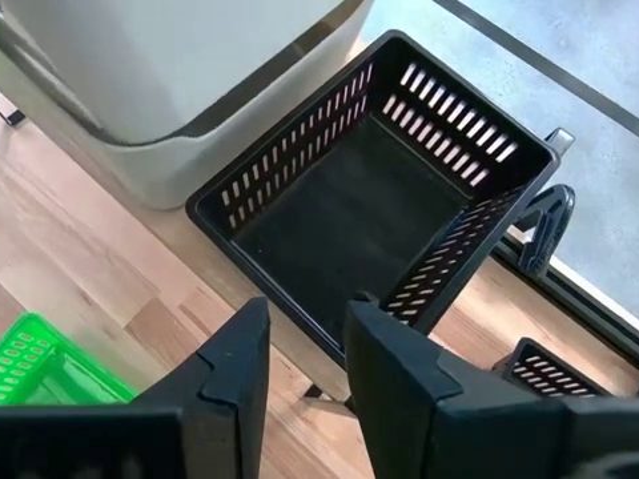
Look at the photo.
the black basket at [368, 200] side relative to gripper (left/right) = right
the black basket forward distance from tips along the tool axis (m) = 0.148
